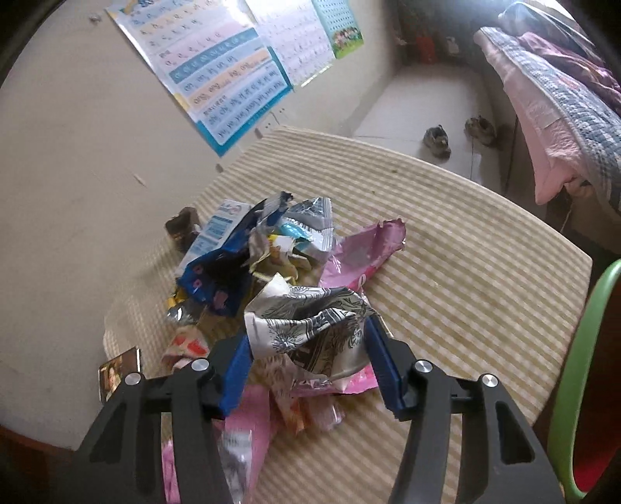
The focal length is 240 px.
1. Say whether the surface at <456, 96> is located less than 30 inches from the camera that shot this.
no
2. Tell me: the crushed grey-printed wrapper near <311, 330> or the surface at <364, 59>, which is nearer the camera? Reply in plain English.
The crushed grey-printed wrapper near <311, 330>, it seems.
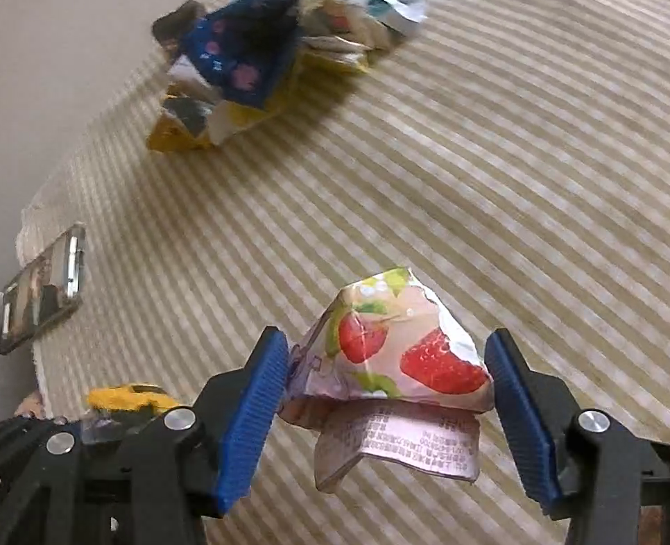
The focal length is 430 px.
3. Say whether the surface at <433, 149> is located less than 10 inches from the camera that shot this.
yes
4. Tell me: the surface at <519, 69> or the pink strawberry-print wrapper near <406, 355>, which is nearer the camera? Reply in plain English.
The pink strawberry-print wrapper near <406, 355>, it seems.
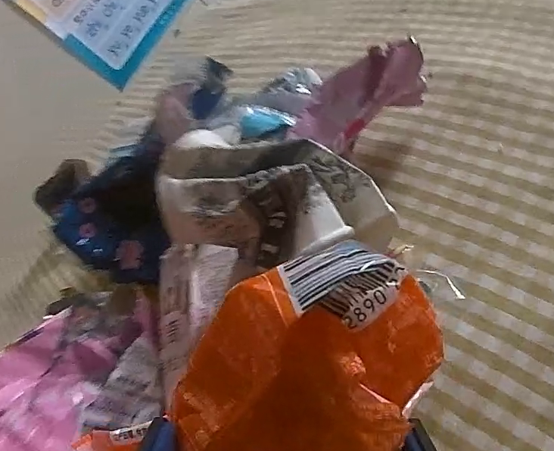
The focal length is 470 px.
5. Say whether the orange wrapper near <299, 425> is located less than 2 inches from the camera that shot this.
no
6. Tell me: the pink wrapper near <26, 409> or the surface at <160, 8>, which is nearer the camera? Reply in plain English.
The pink wrapper near <26, 409>, it seems.
